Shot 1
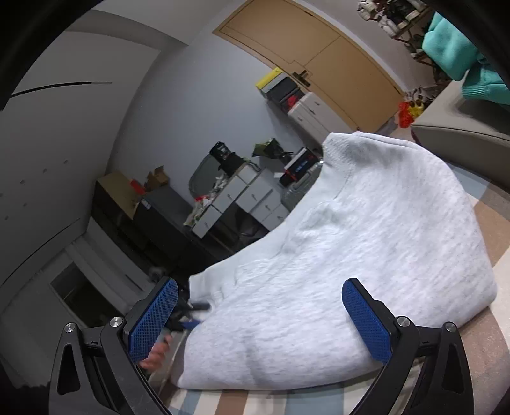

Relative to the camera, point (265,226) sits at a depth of 6 feet.
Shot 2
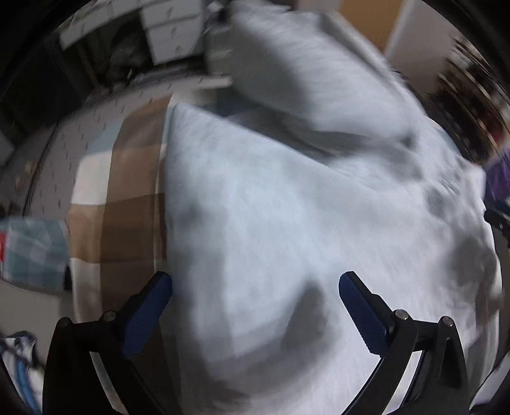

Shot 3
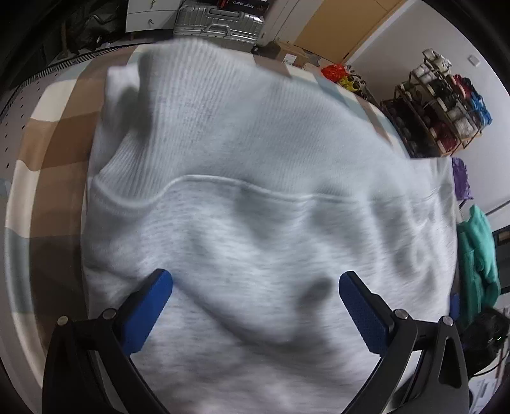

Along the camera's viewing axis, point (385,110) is 4 feet out.
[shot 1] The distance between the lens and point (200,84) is 5 feet.
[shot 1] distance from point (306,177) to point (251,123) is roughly 3 feet
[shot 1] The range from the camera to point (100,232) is 8 feet.
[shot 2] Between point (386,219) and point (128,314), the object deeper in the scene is point (386,219).
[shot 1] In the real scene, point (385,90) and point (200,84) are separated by 6 feet, point to point.
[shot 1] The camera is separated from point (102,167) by 7 feet.
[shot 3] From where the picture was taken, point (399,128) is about 3 feet away.
